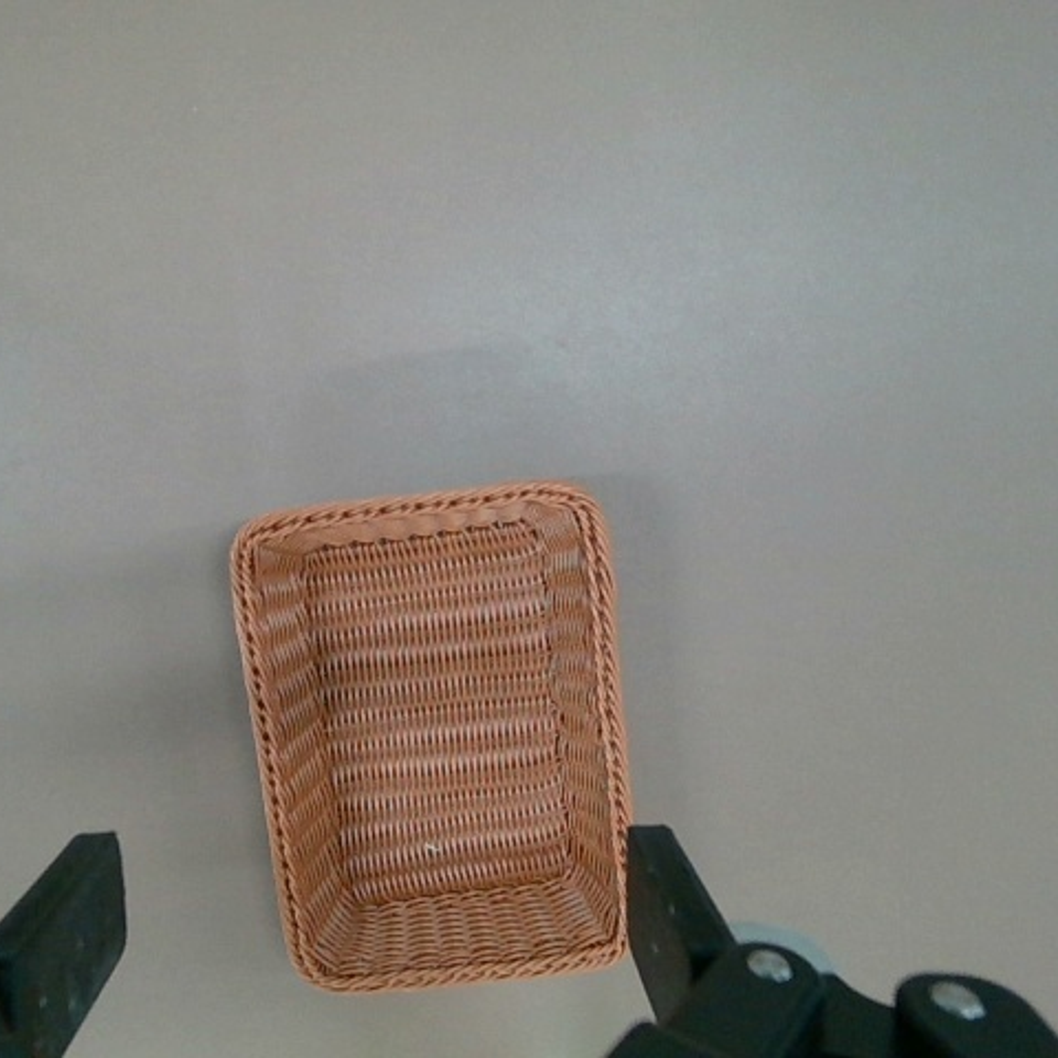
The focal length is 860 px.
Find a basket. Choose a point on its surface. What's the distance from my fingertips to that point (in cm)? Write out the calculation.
Where the fingertips would meet: pixel (377, 843), depth: about 16.4 cm
Basket: pixel (430, 655), depth: about 61.0 cm
Forward = object depth - fingertip depth = 61.0 - 16.4 = 44.6 cm
Right of the fingertips: about 0.9 cm
Down from the fingertips: about 2.8 cm
Distance = sqrt(forward^2 + right^2 + down^2) = sqrt(44.6^2 + 0.9^2 + 2.8^2) = 44.7 cm
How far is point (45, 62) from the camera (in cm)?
56.5
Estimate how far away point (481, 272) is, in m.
0.576
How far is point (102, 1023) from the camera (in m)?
0.660
